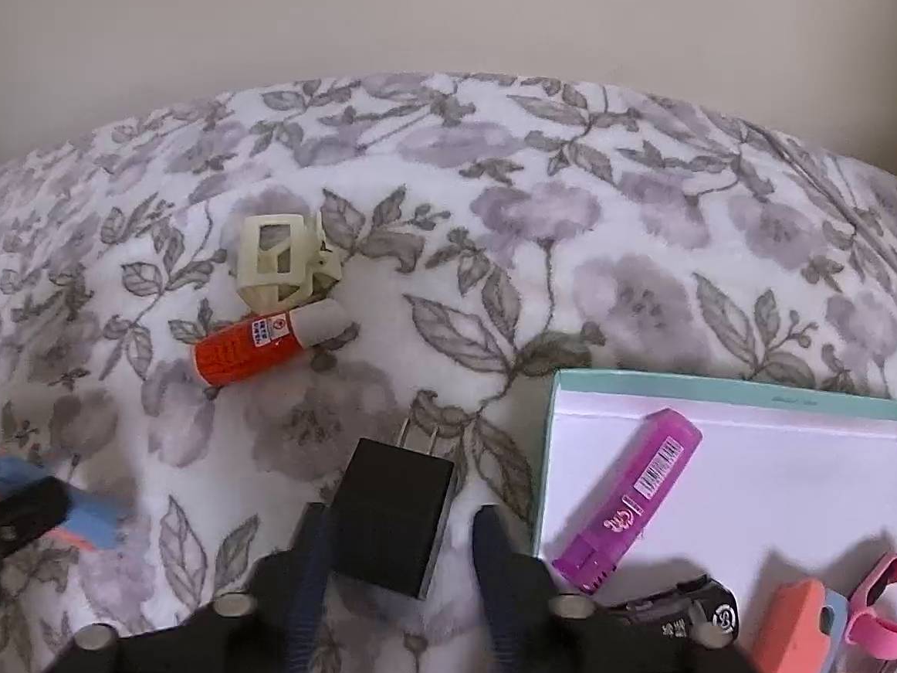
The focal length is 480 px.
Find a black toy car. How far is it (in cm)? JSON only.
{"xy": [690, 609], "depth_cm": 12.4}
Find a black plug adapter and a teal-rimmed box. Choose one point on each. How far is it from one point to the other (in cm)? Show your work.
Black plug adapter: pixel (393, 528), depth ≈ 15.4 cm
Teal-rimmed box: pixel (744, 392), depth ≈ 15.2 cm
Difference in the image plane ≈ 14.6 cm
Depth difference = 15.4 - 15.2 = 0.2 cm
Distance = √(difference in the image plane² + depth difference²) = √(14.6² + 0.2²) = 14.6 cm
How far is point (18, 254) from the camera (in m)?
0.346
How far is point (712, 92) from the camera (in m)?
0.256
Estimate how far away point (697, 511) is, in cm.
15.8
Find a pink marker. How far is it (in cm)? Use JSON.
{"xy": [628, 489], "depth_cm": 16.0}
